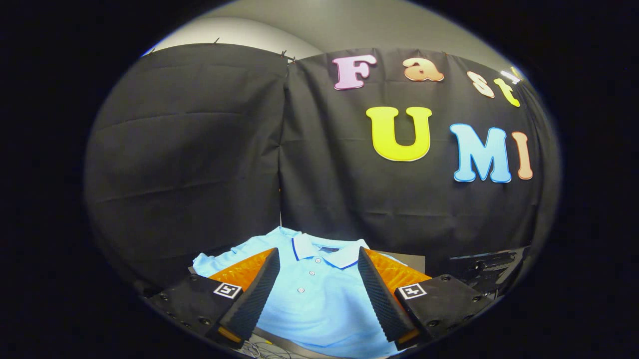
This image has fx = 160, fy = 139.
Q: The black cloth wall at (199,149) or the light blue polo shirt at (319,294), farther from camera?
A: The black cloth wall
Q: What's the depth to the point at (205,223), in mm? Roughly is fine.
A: Roughly 565 mm
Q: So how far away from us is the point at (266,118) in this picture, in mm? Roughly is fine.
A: Roughly 763 mm
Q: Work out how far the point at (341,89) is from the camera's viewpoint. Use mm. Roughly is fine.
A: Roughly 770 mm
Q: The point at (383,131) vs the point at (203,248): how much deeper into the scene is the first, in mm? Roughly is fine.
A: Roughly 187 mm
